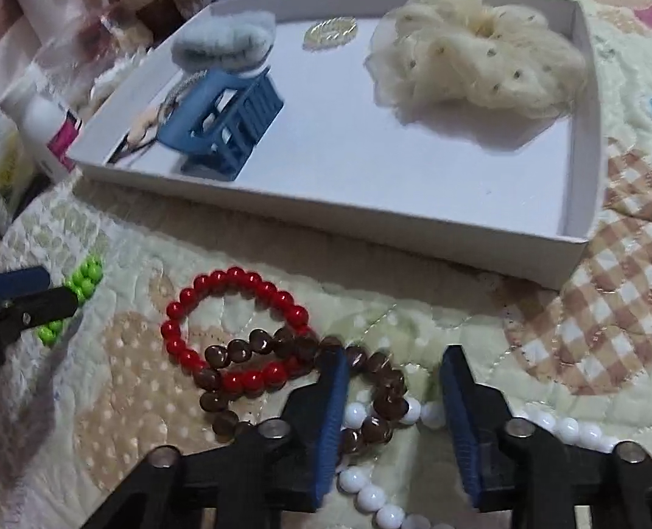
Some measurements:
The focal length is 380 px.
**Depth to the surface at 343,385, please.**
It's 112 mm away.

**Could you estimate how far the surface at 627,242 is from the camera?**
120 mm.

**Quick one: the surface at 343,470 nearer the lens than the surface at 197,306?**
Yep

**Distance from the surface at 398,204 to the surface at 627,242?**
I'd say 104 mm.

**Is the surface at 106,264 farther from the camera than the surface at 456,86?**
Yep

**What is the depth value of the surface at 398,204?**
Its depth is about 160 mm.

